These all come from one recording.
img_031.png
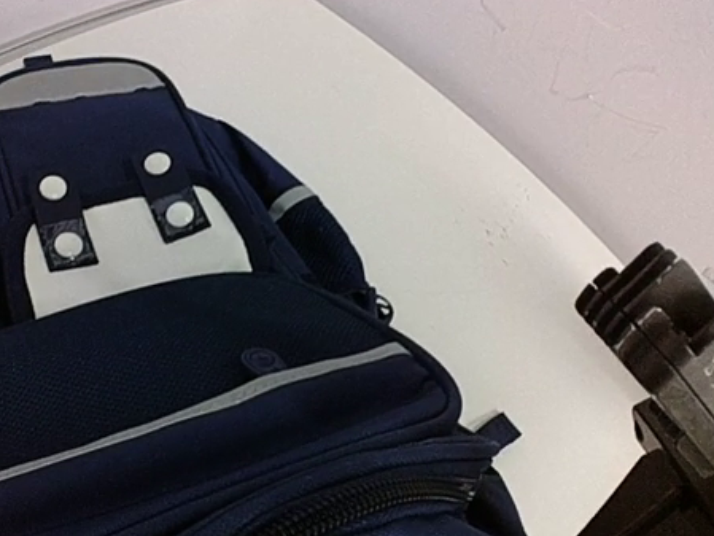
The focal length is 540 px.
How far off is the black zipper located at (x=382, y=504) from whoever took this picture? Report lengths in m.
0.115
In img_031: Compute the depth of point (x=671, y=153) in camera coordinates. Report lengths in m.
0.543
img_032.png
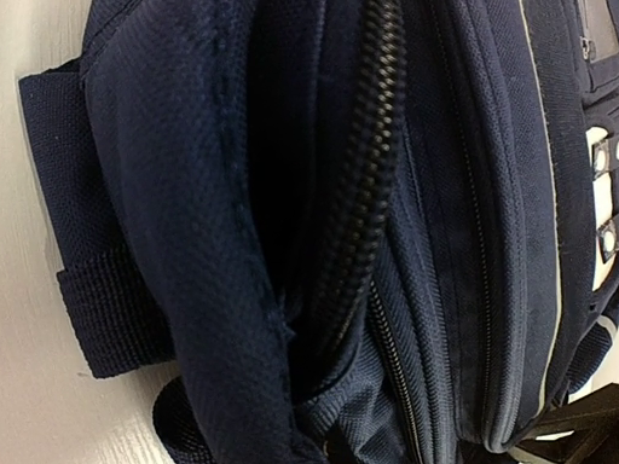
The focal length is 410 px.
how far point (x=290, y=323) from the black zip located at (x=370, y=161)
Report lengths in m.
0.031
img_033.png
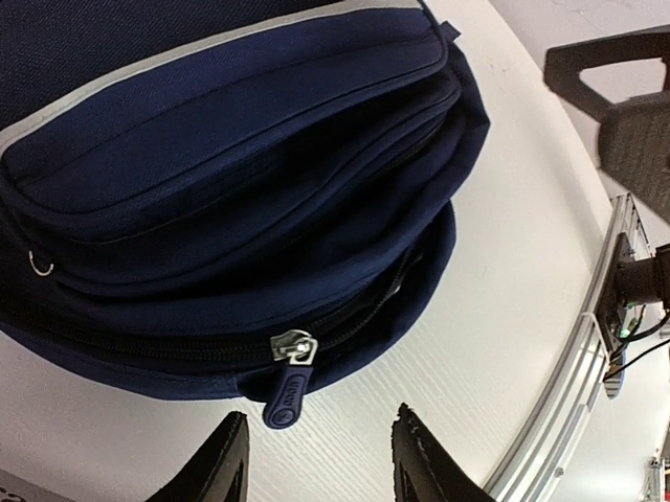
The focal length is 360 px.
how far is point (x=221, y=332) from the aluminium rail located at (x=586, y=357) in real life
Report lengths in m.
0.408
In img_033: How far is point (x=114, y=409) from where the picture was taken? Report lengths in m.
0.149
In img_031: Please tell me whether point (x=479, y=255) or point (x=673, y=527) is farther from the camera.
point (x=479, y=255)
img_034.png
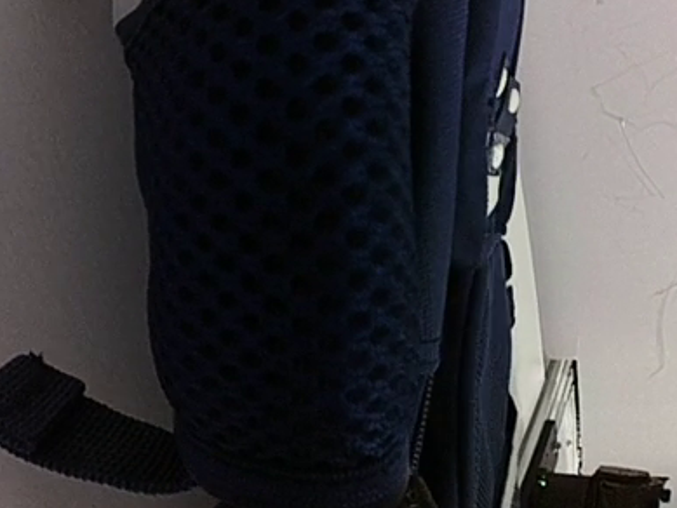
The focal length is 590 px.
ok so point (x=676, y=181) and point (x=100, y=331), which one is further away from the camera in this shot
point (x=676, y=181)
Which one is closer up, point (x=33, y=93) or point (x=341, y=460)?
point (x=341, y=460)
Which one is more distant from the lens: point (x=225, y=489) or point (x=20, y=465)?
point (x=20, y=465)
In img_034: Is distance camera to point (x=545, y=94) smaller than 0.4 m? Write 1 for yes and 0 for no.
0
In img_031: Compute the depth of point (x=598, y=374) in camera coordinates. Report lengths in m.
0.483
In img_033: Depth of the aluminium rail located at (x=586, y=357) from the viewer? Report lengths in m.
0.320
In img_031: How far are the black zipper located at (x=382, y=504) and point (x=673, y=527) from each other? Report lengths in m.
0.090
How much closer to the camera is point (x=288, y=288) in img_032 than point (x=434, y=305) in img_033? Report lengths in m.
0.177
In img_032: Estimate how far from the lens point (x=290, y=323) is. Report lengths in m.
0.071
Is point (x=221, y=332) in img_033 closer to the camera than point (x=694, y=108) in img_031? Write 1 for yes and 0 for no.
1
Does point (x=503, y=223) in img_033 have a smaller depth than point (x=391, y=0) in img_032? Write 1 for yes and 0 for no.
0
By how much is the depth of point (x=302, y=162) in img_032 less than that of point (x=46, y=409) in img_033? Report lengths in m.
0.063
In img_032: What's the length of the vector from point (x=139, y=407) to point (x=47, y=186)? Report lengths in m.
0.062
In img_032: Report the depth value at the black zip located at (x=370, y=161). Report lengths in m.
0.064
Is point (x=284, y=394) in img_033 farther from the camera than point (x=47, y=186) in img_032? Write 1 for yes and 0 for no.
1
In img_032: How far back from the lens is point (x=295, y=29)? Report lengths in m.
0.063
